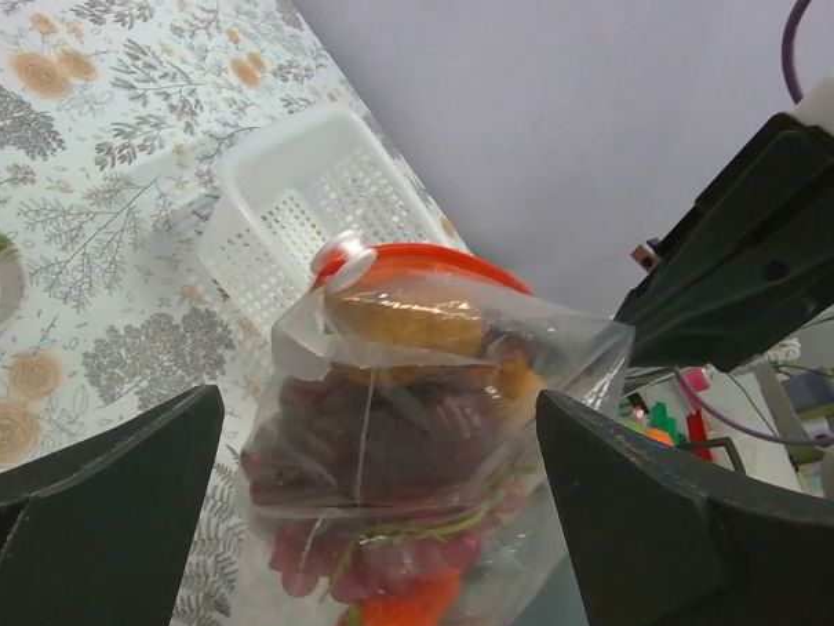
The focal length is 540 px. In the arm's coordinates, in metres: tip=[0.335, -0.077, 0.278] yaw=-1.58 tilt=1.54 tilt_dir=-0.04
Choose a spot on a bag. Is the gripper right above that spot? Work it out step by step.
Bag: pixel (400, 506)
Spot straight below the gripper: (33, 566)
Offset right in the picture ≈ 0.039 m
Offset up in the picture ≈ -0.013 m, ignoring height (the point only appears above the landing spot because of the viewpoint)
Picture right, in the arm's axes = (cos(yaw), sin(yaw)) = (cos(-1.58), sin(-1.58)) = (-0.009, -1.000)
Picture up, in the arm's axes = (-sin(yaw), cos(yaw)) = (1.000, -0.009)
Move = offset right × picture right + offset up × picture up = 0.039 × (-0.009, -1.000) + (-0.013) × (1.000, -0.009) = (-0.013, -0.039) m
New position = tip + move = (0.335, -0.077) + (-0.013, -0.039) = (0.322, -0.116) m
Distance to move = √((-0.013)² + (-0.039)²) = 0.041 m
Lined up (within 0.02 m)? 0.041 ≥ 0.02, so no
